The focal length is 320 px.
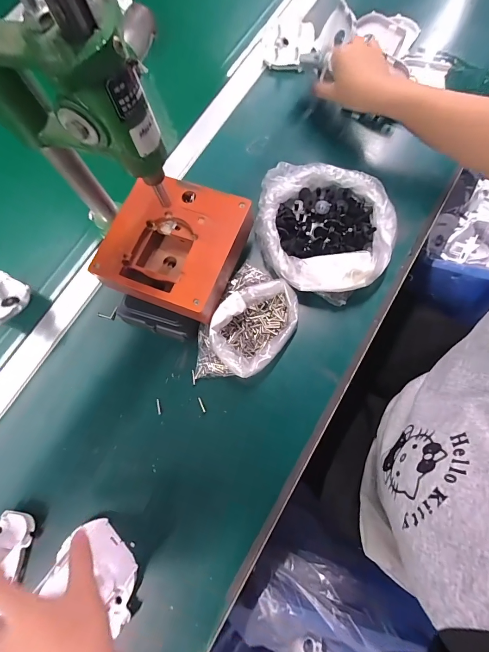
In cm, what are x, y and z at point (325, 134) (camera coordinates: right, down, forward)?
(12.5, -29.5, 49.7)

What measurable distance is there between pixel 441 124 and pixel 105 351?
499mm

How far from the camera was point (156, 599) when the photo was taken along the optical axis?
334 mm

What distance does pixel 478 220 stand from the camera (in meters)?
0.647

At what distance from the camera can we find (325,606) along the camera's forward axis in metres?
0.432

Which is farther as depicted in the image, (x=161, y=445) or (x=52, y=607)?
(x=161, y=445)

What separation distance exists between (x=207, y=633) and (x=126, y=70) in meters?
0.491

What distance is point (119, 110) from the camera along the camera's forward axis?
226 mm

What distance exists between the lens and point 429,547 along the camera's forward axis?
0.695 feet

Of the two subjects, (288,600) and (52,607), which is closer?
(52,607)

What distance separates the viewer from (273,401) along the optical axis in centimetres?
38.6

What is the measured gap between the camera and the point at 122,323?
42.7 centimetres

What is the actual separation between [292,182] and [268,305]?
0.174 m

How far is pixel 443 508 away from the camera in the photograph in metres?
0.217

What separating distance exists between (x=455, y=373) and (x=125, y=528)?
379 millimetres

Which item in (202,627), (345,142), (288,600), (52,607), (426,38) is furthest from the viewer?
(426,38)

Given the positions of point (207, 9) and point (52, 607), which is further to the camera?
point (207, 9)

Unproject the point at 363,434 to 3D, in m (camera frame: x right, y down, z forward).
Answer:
(0.189, 0.172, 0.511)

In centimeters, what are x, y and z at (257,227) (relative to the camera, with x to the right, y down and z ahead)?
(1.7, -13.0, 42.3)

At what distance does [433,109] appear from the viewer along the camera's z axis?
37.8 centimetres

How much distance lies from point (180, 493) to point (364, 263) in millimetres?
344

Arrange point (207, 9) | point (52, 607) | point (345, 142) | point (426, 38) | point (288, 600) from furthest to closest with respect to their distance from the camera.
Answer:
point (207, 9) > point (426, 38) > point (345, 142) > point (288, 600) > point (52, 607)

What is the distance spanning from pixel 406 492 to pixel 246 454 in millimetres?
177
